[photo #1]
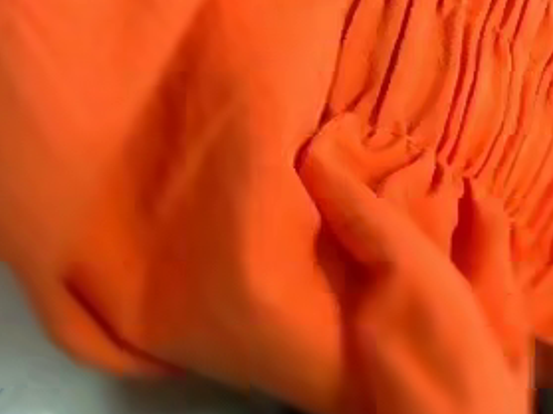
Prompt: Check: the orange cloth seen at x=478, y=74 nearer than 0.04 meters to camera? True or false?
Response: False

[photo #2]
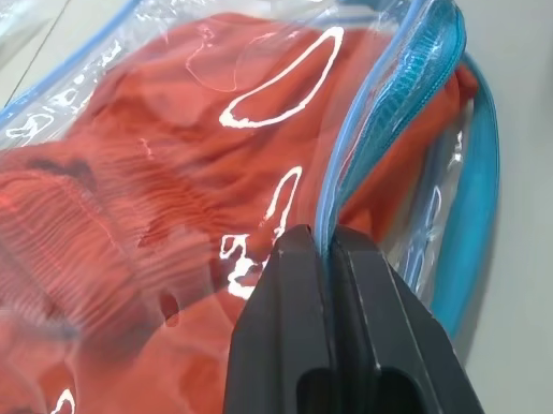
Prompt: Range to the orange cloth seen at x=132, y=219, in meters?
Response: 0.137

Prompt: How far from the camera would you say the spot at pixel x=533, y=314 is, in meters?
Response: 0.132

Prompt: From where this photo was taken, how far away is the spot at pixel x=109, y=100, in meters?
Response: 0.181

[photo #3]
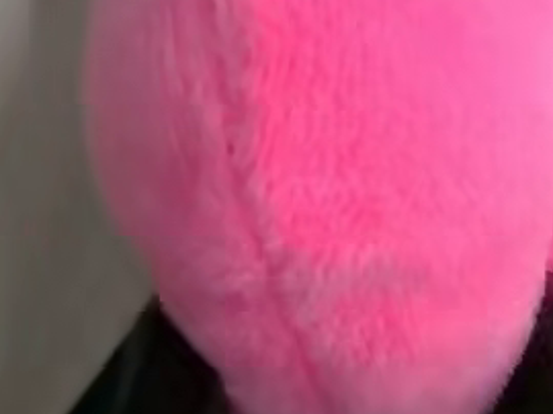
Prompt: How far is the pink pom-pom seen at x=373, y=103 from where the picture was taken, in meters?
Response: 0.062

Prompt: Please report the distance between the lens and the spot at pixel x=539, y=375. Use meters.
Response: 0.067

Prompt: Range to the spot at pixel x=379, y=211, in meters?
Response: 0.061

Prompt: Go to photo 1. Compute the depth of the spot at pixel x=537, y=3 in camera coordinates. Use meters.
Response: 0.101

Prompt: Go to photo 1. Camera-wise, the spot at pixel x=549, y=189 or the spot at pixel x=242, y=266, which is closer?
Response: spot at pixel x=242, y=266

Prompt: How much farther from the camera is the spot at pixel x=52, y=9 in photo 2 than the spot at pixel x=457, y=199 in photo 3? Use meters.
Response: 0.294

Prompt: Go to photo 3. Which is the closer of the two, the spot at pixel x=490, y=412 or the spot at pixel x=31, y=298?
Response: spot at pixel x=490, y=412

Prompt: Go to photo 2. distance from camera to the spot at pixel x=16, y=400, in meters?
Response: 0.129

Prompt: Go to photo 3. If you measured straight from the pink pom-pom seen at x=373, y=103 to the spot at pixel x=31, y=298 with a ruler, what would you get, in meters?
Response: 0.067

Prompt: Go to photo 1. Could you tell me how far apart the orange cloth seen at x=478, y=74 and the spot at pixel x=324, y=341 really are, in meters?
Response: 0.047

